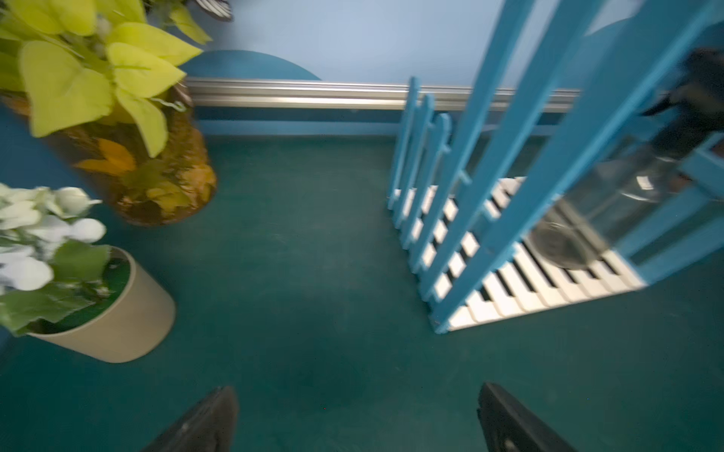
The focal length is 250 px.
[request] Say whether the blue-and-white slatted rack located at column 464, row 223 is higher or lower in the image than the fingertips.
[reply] higher
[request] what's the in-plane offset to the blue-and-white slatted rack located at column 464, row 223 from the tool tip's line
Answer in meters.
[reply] 0.082 to the right; 0.010 up
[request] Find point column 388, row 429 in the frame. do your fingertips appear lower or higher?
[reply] higher
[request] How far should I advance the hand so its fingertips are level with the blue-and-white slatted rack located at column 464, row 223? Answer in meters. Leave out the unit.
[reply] 0.119
